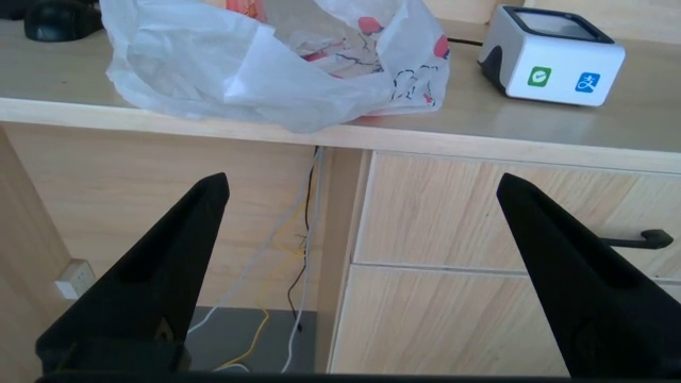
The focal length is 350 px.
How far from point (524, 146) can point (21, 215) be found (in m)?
1.03

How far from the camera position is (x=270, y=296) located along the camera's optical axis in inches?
43.14

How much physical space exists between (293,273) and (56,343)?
982 mm

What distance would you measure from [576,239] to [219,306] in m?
1.17

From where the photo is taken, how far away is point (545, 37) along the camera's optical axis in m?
0.31

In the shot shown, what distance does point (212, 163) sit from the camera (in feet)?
2.60

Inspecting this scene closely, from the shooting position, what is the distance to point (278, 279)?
104.1 centimetres

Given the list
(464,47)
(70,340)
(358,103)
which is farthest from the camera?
(464,47)

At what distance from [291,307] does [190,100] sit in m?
0.96

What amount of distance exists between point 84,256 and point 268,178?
0.65m

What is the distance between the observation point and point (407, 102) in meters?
0.28

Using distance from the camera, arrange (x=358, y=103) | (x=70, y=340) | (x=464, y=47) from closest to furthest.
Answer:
1. (x=70, y=340)
2. (x=358, y=103)
3. (x=464, y=47)

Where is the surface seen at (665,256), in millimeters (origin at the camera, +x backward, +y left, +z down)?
(-377, -371, 68)

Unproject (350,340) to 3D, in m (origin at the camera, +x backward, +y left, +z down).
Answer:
(-0.489, -0.022, 0.206)

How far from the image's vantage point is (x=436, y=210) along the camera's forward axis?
1.091 feet

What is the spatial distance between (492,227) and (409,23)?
21.2 centimetres

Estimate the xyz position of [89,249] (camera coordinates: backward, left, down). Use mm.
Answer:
(-985, 706, 152)

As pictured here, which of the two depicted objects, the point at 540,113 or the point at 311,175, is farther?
the point at 311,175

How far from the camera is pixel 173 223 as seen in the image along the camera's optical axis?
0.321 feet

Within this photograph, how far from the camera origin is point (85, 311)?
0.230 feet

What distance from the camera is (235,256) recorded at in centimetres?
98.4

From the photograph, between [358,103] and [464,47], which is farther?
[464,47]

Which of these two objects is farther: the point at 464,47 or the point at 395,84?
the point at 464,47
